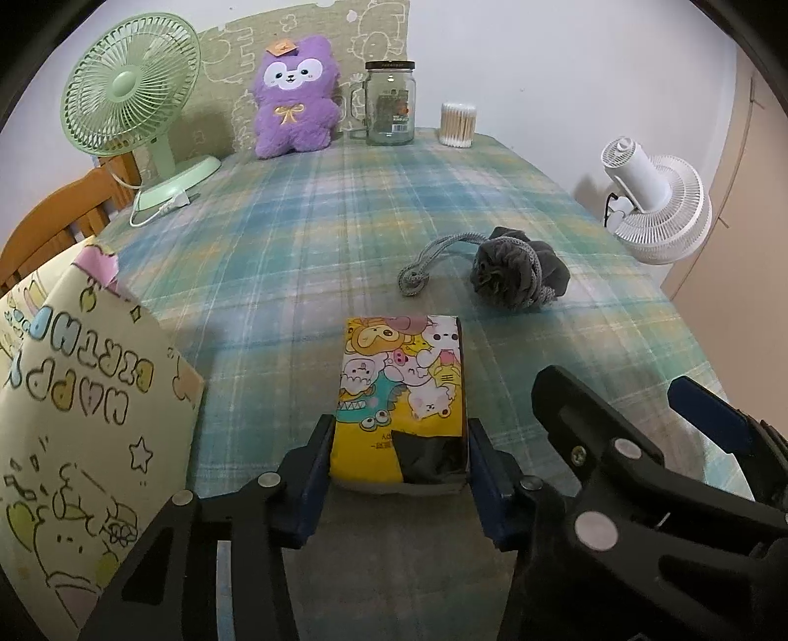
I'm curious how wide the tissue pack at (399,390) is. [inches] 1.8
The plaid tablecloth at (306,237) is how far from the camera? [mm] 220
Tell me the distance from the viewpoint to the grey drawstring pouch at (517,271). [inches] 5.7
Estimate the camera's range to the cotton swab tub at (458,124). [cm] 36.6
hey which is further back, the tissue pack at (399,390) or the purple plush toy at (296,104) purple plush toy
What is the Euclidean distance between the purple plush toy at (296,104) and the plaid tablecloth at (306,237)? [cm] 29.2
